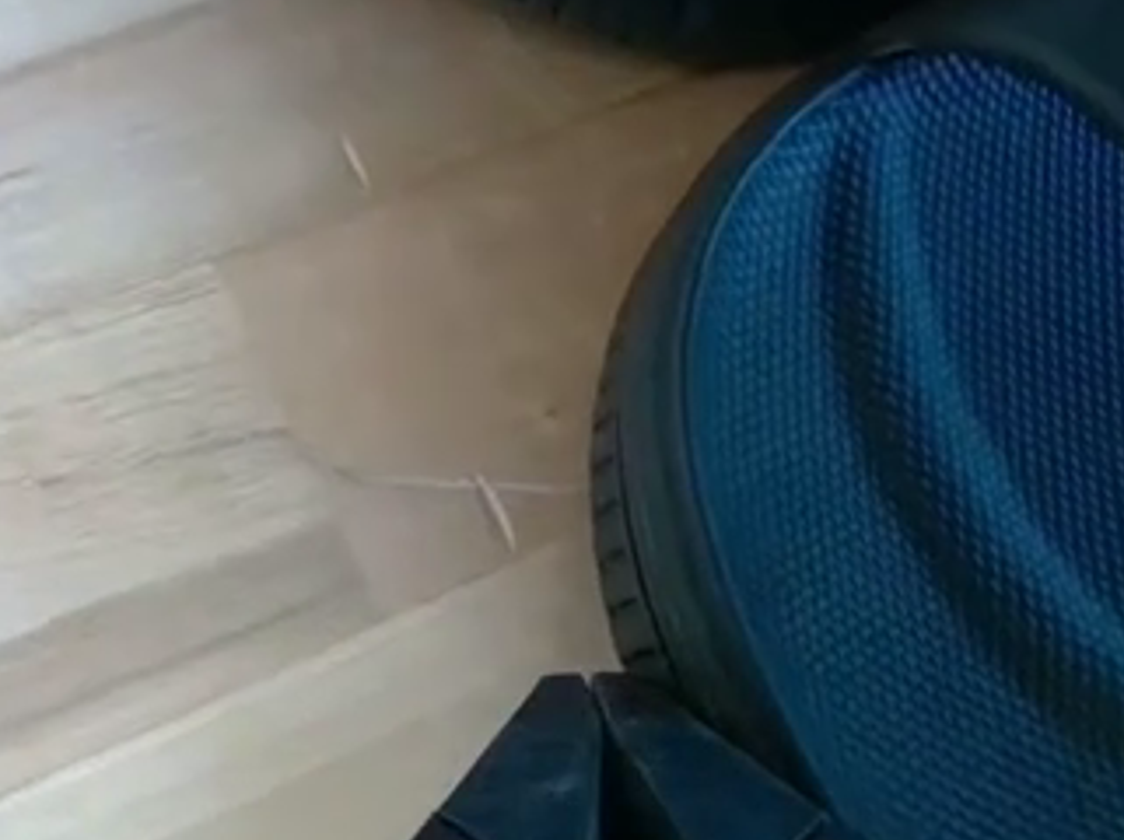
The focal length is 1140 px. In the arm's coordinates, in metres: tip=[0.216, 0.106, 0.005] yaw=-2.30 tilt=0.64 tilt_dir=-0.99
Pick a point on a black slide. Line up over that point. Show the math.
Black slide: at (1083, 435)
Going straight down, the gripper lands at: (512, 734)
Error right in the image ≈ 0.053 m
Error up in the image ≈ 0.028 m
Image right, in the arm's axes = (cos(yaw), sin(yaw)) = (cos(-2.30), sin(-2.30)) = (-0.666, -0.746)
Image up, in the arm's axes = (-sin(yaw), cos(yaw)) = (0.746, -0.666)
Move = error right × image right + error up × image up = 0.053 × (-0.666, -0.746) + 0.028 × (0.746, -0.666) = (-0.014, -0.058) m
New position = tip + move = (0.216, 0.106) + (-0.014, -0.058) = (0.202, 0.048) m
Length of the move = √((-0.014)² + (-0.058)²) = 0.060 m
Lined up before moving (within 0.02 m)? 0.060 ≥ 0.02, so no
